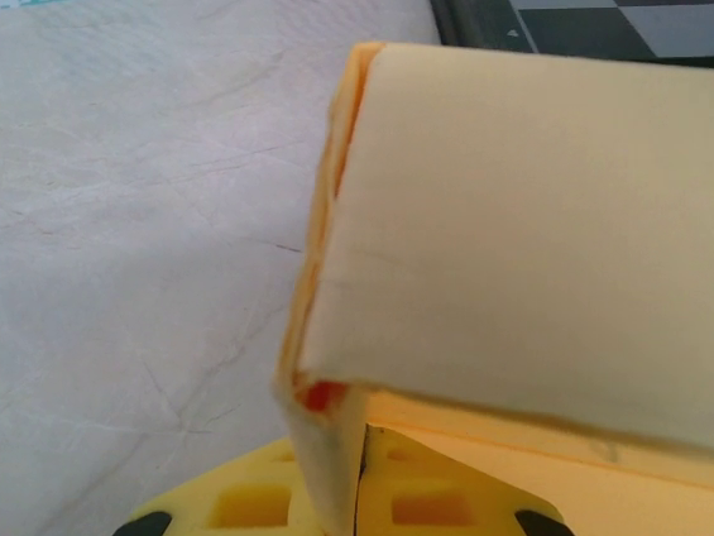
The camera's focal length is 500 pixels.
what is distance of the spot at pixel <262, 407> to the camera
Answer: 5.3in
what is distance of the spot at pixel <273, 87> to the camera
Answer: 9.5in
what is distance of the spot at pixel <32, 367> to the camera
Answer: 5.6in
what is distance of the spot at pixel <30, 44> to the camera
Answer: 10.8in
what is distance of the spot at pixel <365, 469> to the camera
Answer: 2.9in
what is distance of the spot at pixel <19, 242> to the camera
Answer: 6.9in
